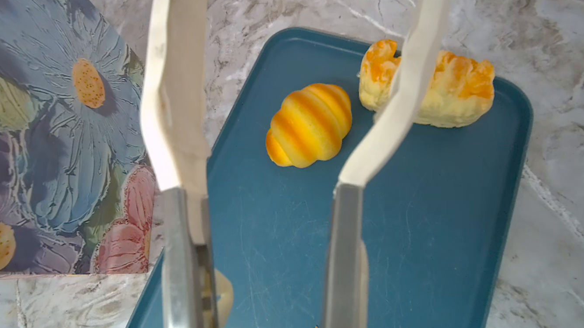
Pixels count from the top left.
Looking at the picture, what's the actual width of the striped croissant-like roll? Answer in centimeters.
I'd say 7.4 cm.

